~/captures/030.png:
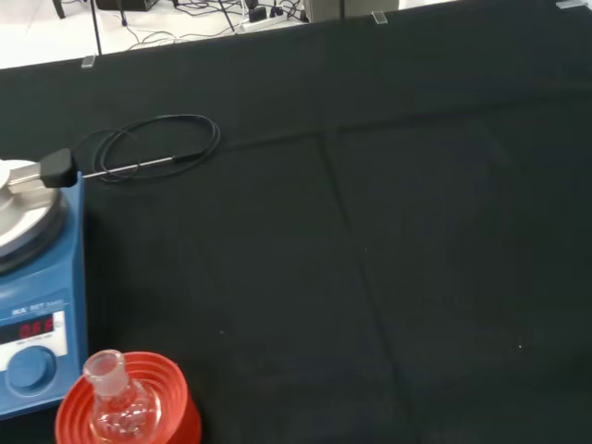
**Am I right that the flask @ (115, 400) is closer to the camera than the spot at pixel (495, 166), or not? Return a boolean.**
True

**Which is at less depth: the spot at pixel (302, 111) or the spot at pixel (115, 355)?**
spot at pixel (115, 355)

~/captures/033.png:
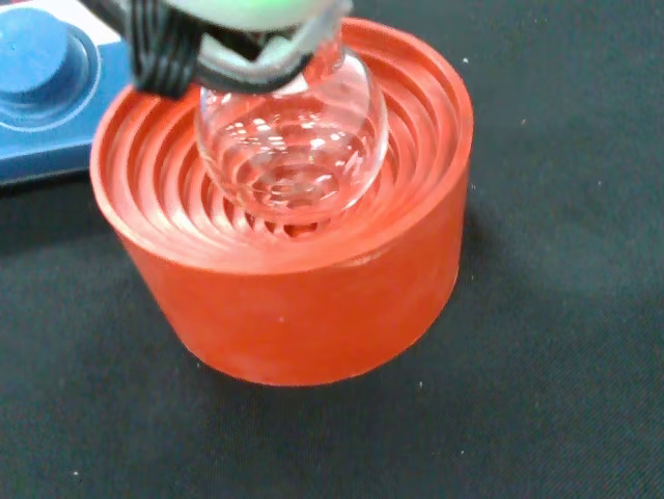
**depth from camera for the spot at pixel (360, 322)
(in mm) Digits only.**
150

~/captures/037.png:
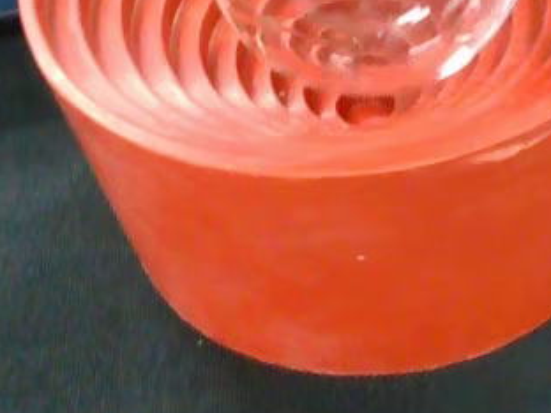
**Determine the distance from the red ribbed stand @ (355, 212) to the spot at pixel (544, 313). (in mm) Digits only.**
46

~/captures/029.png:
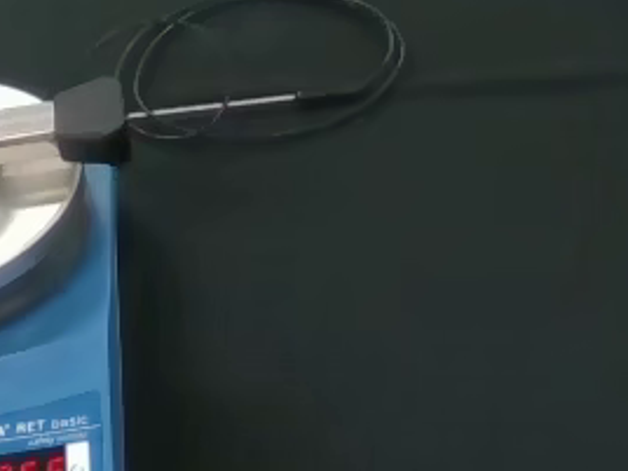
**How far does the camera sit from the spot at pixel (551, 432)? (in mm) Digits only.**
621

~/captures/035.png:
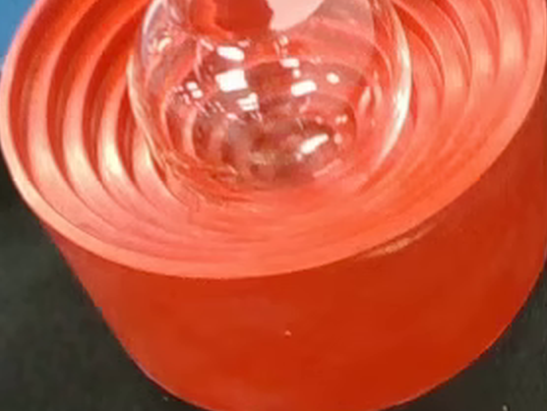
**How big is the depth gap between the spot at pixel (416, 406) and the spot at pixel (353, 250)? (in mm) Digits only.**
38

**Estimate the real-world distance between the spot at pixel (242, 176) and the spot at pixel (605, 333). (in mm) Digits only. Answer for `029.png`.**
211

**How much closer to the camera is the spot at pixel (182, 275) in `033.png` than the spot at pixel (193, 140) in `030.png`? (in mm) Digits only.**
611

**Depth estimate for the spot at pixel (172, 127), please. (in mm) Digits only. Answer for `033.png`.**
174

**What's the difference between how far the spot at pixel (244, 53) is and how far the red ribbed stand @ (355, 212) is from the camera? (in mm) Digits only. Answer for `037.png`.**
41

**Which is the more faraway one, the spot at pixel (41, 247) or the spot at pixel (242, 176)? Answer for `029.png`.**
spot at pixel (242, 176)

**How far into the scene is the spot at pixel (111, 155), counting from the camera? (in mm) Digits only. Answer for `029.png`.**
609

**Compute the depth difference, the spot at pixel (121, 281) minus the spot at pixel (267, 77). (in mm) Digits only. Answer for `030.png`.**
-283

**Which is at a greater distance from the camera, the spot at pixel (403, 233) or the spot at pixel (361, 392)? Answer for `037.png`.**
spot at pixel (361, 392)

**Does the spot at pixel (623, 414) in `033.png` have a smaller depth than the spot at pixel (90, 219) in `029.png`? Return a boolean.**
True

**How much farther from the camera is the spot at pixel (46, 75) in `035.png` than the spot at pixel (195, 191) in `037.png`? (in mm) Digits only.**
76

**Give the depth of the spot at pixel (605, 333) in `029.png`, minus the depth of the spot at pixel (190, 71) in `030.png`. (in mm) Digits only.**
-231

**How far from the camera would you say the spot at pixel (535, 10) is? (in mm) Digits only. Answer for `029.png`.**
843

